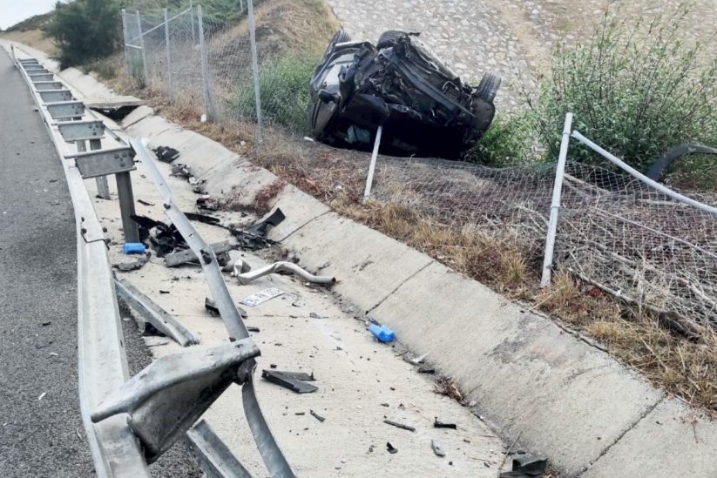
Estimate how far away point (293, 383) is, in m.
4.38
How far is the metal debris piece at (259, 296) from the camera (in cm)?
595.7
